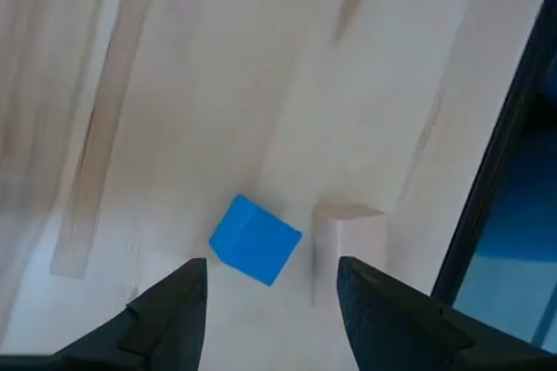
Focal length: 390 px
<question>In a mirror-image copy of the picture, is the blue cube near (255,240) farther left than the small plain wood block near (346,236)?</question>
<answer>No.</answer>
<question>Seen from the camera, would moving rightward make the gripper's sideways miss of the small plain wood block near (346,236) worse?</question>
<answer>No.</answer>
